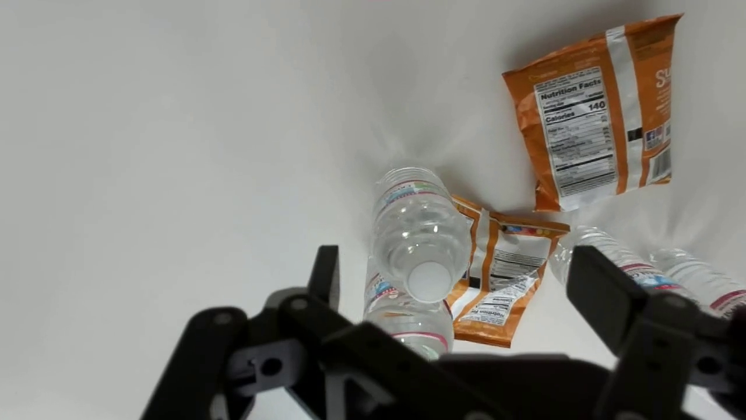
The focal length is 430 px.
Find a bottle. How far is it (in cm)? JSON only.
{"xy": [421, 247], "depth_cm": 23.5}
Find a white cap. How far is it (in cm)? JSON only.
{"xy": [428, 283], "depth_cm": 23.0}
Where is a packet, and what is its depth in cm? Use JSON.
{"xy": [591, 91], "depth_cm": 35.8}
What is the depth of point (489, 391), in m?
0.085
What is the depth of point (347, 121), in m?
0.395
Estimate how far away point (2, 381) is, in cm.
48.4
